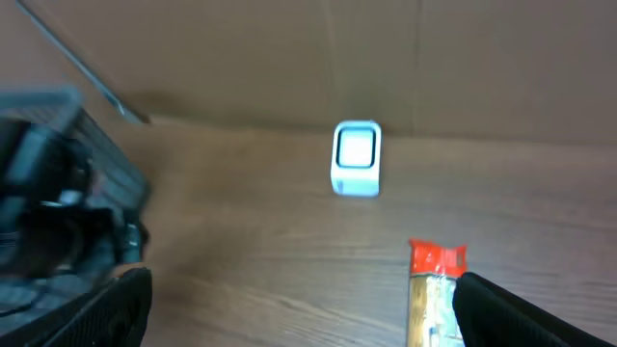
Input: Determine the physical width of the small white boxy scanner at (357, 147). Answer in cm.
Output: The small white boxy scanner at (357, 147) is approximately 9 centimeters in width.
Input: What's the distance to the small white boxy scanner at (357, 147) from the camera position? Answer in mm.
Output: The camera sees the small white boxy scanner at (357, 147) at a depth of 581 millimeters.
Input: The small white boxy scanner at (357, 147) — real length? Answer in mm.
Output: Measured end to end, the small white boxy scanner at (357, 147) is approximately 144 millimeters.
